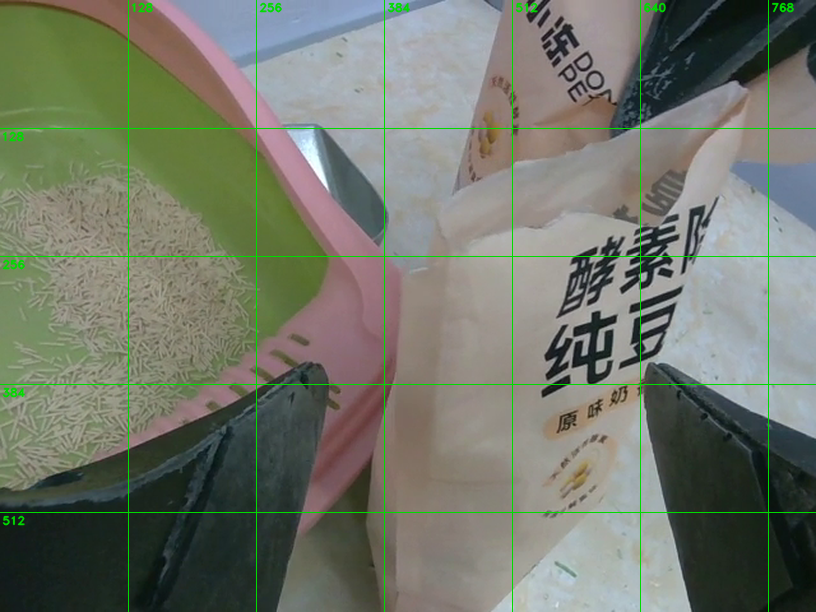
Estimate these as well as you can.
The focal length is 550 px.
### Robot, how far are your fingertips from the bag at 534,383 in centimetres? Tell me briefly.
Looks like 1.9 cm.

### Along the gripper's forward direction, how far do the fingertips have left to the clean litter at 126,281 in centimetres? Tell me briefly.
Approximately 14.2 cm.

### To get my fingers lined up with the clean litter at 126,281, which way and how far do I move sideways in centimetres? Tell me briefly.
Something like 21.6 cm left.

